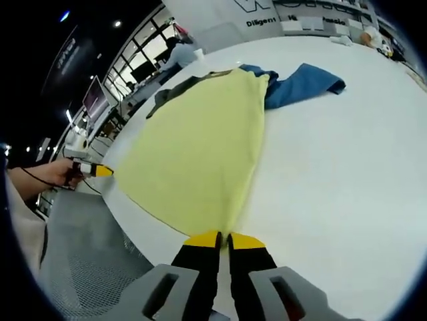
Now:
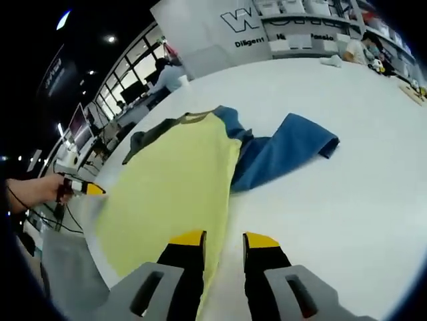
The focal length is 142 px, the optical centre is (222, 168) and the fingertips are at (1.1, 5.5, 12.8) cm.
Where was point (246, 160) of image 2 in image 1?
[273, 89]
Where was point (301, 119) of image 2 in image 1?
[313, 67]
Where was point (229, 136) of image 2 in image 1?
[257, 76]
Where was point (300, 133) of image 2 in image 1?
[314, 75]
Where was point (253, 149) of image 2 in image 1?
[277, 83]
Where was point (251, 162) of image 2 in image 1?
[277, 89]
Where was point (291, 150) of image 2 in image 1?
[307, 85]
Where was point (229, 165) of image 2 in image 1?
[261, 89]
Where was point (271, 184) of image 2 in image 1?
[293, 105]
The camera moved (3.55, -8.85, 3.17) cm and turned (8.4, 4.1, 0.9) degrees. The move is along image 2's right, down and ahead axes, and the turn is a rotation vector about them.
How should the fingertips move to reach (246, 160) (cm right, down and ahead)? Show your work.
In image 1: (273, 89)
Lens distortion: too large to triangulate
Depth ≈ 18.5 cm
Right of the camera = (x - centre x) * depth / focal length = (246 - 222) * 18.5 / 142 = 3.1 cm
Down from the camera = (y - centre y) * depth / focal length = (160 - 168) * 18.5 / 142 = -1.0 cm
Offset = (right, down, depth) - fingertips = (3.1, -1.0, 18.5) - (1.1, 5.5, 12.8) = (2.0, -6.5, 5.7) cm
Between the fingers? no
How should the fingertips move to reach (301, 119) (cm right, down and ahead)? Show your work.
In image 1: (313, 67)
Lens distortion: too large to triangulate
Depth ≈ 17.2 cm
Right of the camera ≈ 11.4 cm
Down from the camera ≈ -7.0 cm
Offset = (right, down, depth) - fingertips = (11.4, -7.0, 17.2) - (1.1, 5.5, 12.8) = (10.3, -12.5, 4.4) cm
Between the fingers? no
